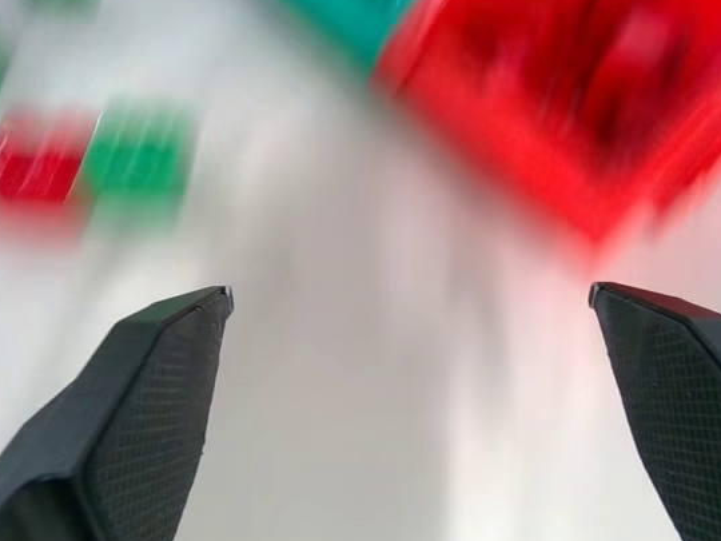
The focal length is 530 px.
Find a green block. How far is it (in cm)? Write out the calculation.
Location: (139, 151)
Endpoints: (86, 154), (190, 154)
Size in the image = 190 - 86 = 104 px
Actual size ≈ 3.6 cm
Depth = focal length * actual size / size in the image = 530 * 3.6 / 104 = 18.3 cm
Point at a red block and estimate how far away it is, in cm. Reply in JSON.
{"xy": [597, 88], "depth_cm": 23.2}
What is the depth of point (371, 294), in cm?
19.4
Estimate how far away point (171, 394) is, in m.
0.074
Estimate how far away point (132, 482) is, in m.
0.063
